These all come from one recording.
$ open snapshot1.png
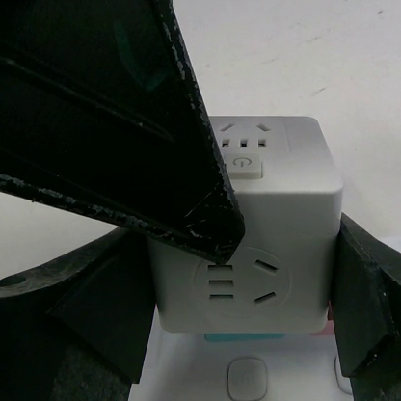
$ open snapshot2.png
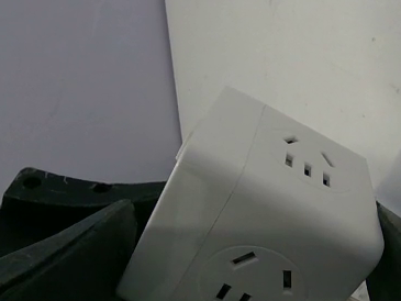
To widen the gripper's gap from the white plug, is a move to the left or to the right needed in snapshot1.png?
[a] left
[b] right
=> [a] left
